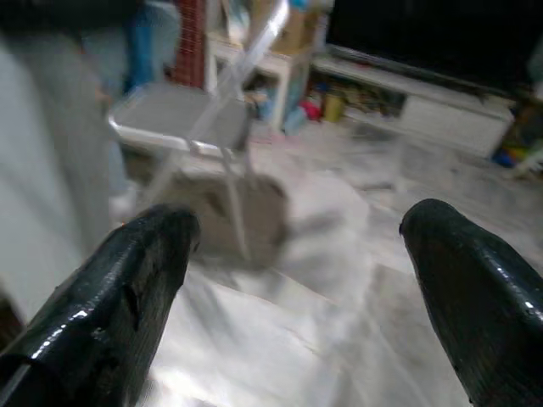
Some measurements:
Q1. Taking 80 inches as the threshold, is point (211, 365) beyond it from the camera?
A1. no

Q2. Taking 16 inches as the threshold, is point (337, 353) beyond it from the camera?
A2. yes

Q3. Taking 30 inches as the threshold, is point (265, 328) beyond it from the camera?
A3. yes

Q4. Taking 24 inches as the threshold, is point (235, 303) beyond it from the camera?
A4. yes

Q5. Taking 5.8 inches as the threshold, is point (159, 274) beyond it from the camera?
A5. no

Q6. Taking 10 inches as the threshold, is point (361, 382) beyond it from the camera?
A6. yes

